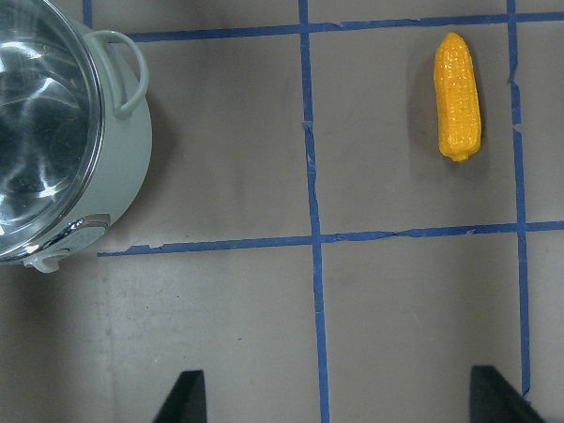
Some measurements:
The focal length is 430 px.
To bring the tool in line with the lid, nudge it left.
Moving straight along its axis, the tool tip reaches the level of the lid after 25.7 centimeters.
